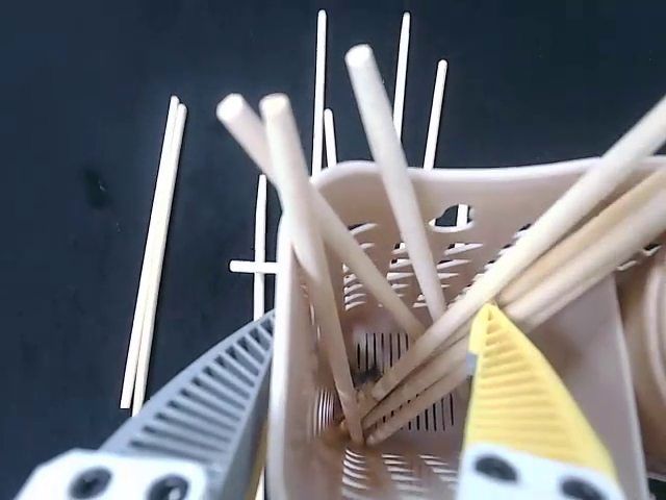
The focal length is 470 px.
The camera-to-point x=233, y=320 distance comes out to 24.0 cm.
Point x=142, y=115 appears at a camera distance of 27.5 cm.
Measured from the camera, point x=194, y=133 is 27.0 cm away.
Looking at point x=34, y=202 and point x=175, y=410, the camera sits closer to point x=175, y=410.
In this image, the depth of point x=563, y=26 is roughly 26.7 cm.
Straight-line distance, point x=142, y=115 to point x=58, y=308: 11.7 cm.
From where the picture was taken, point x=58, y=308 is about 25.0 cm away.
